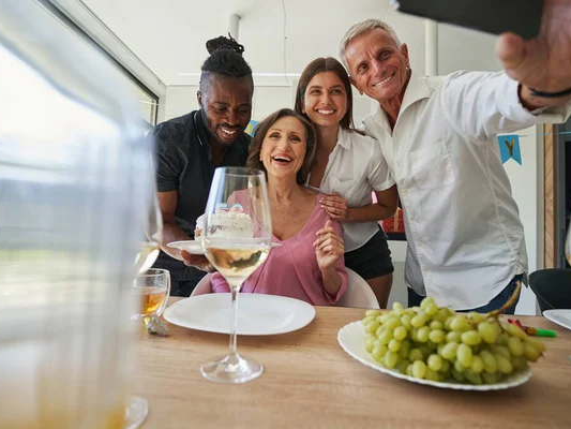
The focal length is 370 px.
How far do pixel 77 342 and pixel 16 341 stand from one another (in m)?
0.03

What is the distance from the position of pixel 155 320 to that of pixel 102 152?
1.54ft

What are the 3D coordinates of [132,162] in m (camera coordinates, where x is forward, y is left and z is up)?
(0.25, 0.10, 0.04)

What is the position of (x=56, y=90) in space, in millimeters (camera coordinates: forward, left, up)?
(225, 138, 75)

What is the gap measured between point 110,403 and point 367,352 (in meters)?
0.38

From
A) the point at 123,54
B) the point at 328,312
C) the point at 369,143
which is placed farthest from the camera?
the point at 123,54

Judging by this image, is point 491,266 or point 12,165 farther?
point 491,266

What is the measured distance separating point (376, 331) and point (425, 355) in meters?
0.07

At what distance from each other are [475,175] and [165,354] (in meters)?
1.21

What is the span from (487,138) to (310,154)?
70 cm

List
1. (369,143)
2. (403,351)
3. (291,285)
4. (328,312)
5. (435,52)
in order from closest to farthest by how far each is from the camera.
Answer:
(403,351), (328,312), (291,285), (369,143), (435,52)

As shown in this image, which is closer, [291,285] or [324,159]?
[291,285]

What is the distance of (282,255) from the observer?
52.7 inches

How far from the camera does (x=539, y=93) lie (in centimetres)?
53

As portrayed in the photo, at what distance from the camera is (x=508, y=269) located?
50.9 inches

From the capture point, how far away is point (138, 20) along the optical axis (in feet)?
12.5

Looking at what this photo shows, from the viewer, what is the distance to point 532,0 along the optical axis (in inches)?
12.2

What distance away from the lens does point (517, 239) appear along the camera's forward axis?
1.33 m

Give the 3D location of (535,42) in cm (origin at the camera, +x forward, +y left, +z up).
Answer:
(43, -29, 20)

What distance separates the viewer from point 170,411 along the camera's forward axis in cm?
39

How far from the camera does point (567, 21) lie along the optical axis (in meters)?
0.43

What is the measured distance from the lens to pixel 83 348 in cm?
23

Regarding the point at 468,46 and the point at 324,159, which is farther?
the point at 468,46
